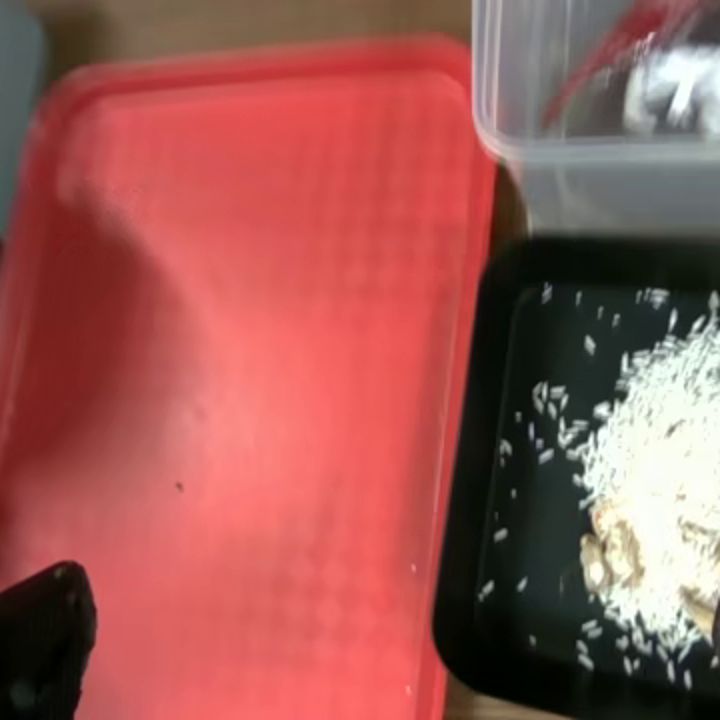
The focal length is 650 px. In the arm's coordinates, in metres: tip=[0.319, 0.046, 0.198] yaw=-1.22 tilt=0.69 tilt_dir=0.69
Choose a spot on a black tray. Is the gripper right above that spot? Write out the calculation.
Black tray: pixel (527, 337)
Spot straight below the gripper: (527, 531)
Gap right in the image ~ 0.003 m
Gap up in the image ~ 0.089 m
Image right, in the arm's axes = (cos(yaw), sin(yaw)) = (cos(-1.22), sin(-1.22)) = (0.344, -0.939)
Image up, in the arm's axes = (-sin(yaw), cos(yaw)) = (0.939, 0.344)
Move = gap right * image right + gap up * image up = 0.003 * (0.344, -0.939) + 0.089 * (0.939, 0.344) = (0.085, 0.028) m
Target = tip + move = (0.319, 0.046) + (0.085, 0.028) = (0.404, 0.074) m
Length of the move = sqrt(0.085**2 + 0.028**2) = 0.089 m
Lined up (within 0.02 m)? 0.089 >= 0.02, so no
